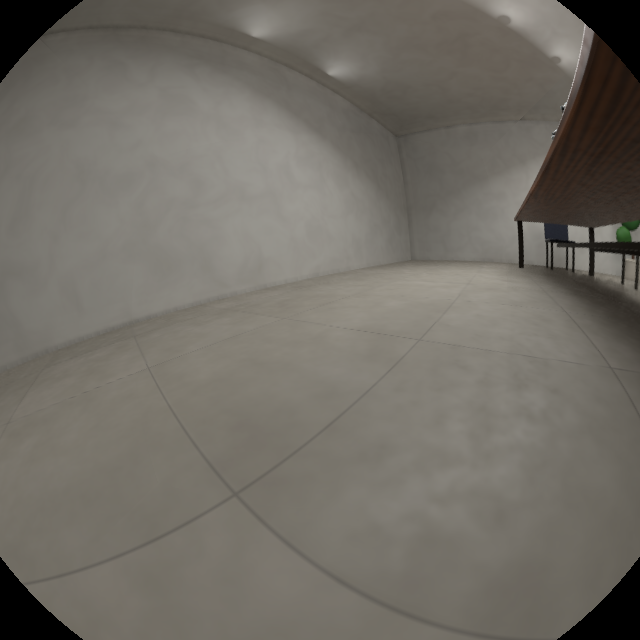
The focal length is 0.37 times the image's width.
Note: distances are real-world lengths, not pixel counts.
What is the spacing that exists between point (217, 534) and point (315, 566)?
0.371 ft

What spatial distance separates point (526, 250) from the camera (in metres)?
3.25

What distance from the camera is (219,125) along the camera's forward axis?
61.48 inches

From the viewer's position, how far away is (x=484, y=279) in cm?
167.3

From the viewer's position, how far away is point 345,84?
236.5 cm

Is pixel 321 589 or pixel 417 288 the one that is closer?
pixel 321 589

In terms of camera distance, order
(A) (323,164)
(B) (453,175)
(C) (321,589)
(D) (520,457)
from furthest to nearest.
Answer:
(B) (453,175), (A) (323,164), (D) (520,457), (C) (321,589)

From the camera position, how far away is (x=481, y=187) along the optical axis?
11.387 feet

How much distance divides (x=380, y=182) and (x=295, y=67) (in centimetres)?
248.7

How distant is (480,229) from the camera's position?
12.411 ft

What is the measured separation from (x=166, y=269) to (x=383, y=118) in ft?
15.41

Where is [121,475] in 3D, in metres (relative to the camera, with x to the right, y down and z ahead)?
(-0.309, 0.242, 0.225)

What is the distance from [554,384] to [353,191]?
3.49 meters

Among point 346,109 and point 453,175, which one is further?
point 453,175

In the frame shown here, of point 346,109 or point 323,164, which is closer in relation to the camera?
point 323,164

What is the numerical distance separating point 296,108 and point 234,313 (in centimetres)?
273.7

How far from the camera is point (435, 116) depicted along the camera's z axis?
308.3 centimetres

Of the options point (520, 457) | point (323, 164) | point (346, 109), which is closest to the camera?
point (520, 457)

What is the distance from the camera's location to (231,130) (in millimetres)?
1664

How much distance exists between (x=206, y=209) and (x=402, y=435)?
2.05m

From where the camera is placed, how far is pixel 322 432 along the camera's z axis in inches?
13.62

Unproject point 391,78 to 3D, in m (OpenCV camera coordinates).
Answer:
(1.056, -3.568, 2.135)

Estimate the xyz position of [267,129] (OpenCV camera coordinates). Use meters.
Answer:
(-0.558, -2.024, 1.944)
